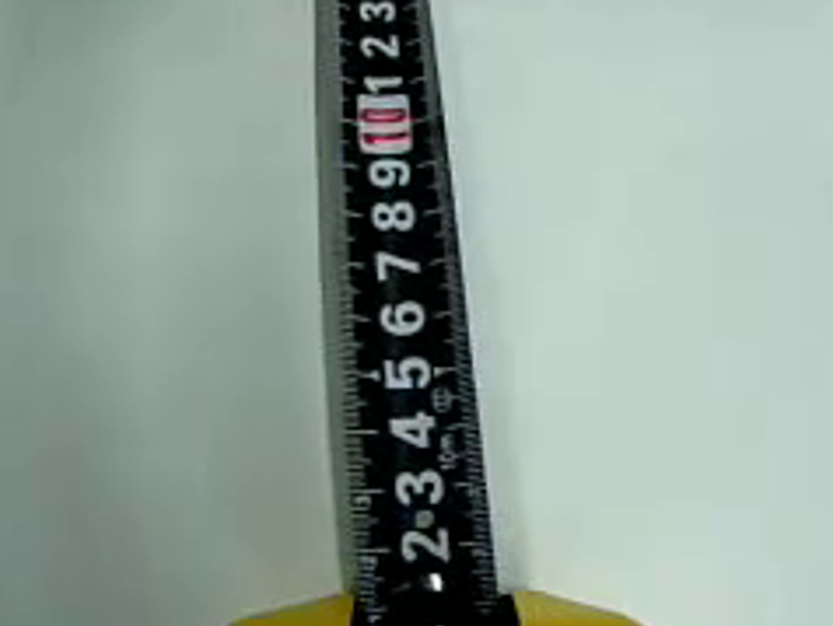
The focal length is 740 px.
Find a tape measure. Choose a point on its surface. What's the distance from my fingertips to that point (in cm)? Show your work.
Where the fingertips would meet: pixel (463, 591), depth ≈ 12.5 cm
Tape measure: pixel (404, 382), depth ≈ 12.6 cm
Ahead = object depth − fingertip depth = 12.6 − 12.5 = 0.1 cm
Right of the fingertips ≈ -1.0 cm
Down from the fingertips ≈ -4.0 cm
Distance = √(ahead² + right² + down²) = √(0.1² + (-1.0)² + (-4.0)²) = 4.1 cm
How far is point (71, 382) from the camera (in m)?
0.138
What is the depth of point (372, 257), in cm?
13.3
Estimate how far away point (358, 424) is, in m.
0.123
